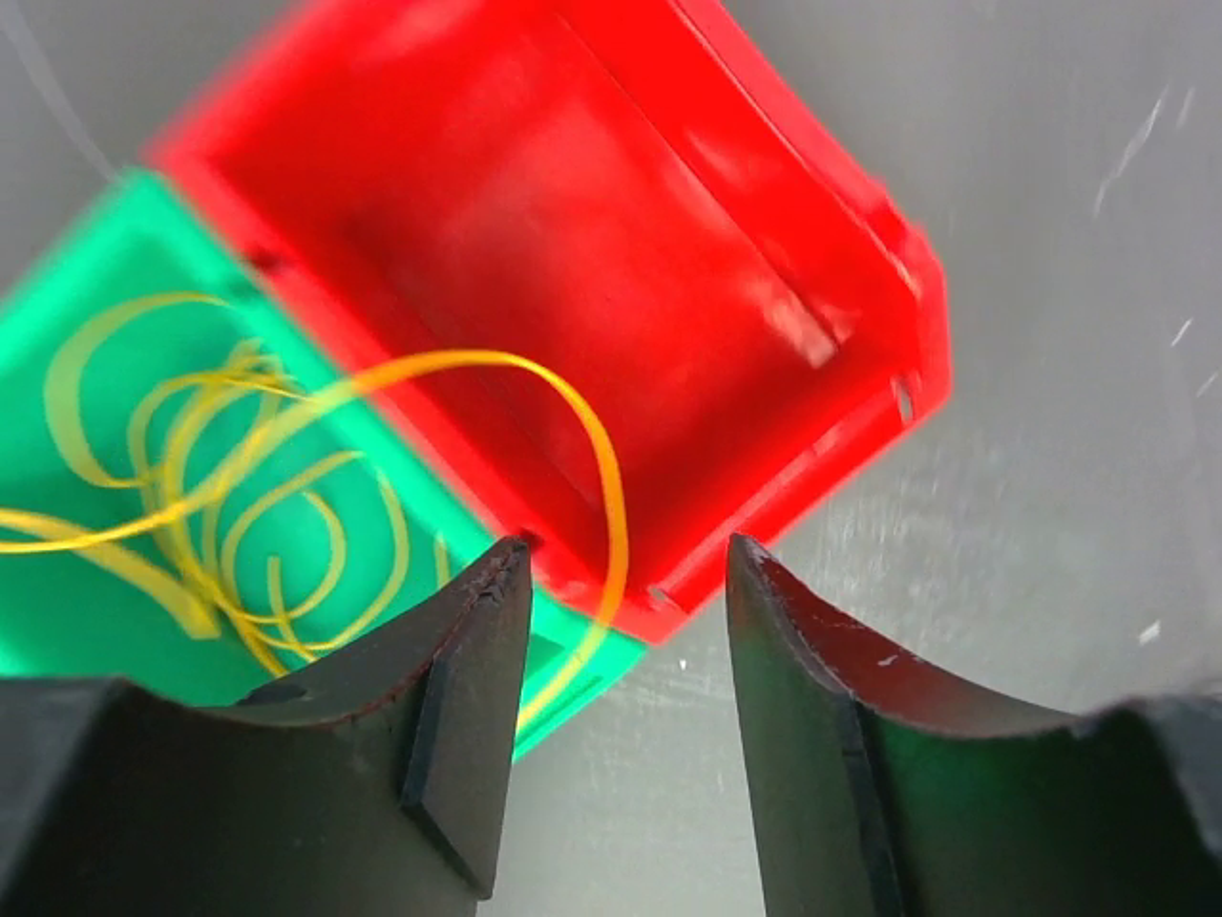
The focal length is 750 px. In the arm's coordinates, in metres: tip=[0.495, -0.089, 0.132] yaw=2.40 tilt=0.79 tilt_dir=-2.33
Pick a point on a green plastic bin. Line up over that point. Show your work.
Green plastic bin: pixel (73, 619)
Going straight down, the gripper lands at: (625, 519)
Error right in the image ≈ -0.158 m
Error up in the image ≈ -0.030 m
Image right, in the arm's axes = (cos(yaw), sin(yaw)) = (cos(2.40), sin(2.40)) = (-0.737, 0.675)
Image up, in the arm's axes = (-sin(yaw), cos(yaw)) = (-0.675, -0.737)
Move = error right * image right + error up * image up = -0.158 * (-0.737, 0.675) + (-0.030) * (-0.675, -0.737) = (0.137, -0.085) m
New position = tip + move = (0.495, -0.089) + (0.137, -0.085) = (0.632, -0.174) m
Length of the move = sqrt(0.137^2 + (-0.085)^2) = 0.161 m
Lined up already (within 0.02 m)? 0.161 >= 0.02, so no
